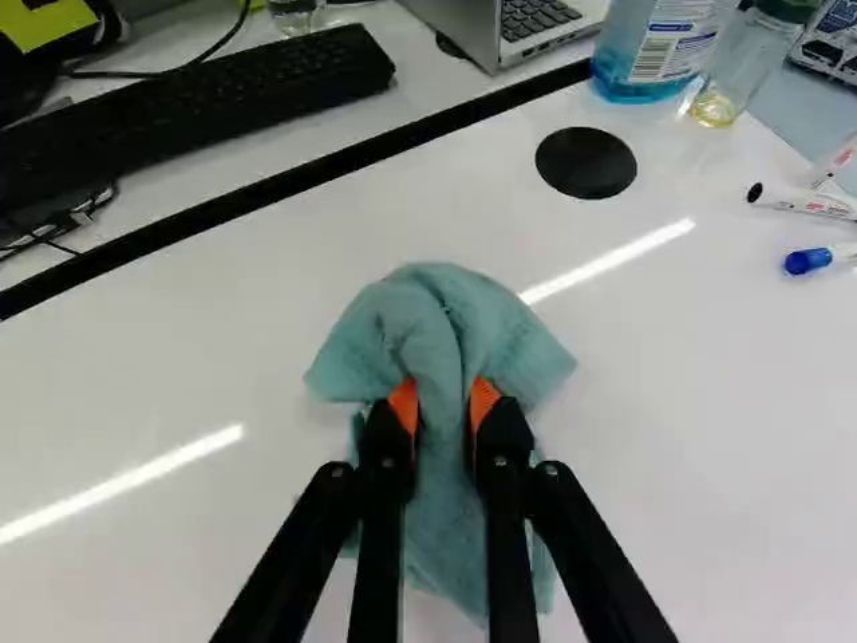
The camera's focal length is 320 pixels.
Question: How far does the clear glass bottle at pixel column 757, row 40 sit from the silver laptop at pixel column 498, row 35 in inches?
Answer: 8.3 in or so.

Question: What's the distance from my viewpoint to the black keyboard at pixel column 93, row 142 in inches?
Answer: About 11.1 in from the camera.

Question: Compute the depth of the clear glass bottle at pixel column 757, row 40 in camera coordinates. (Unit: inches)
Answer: It's roughly 9.4 in from the lens.

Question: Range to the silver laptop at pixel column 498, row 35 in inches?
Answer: Maybe 11.5 in.

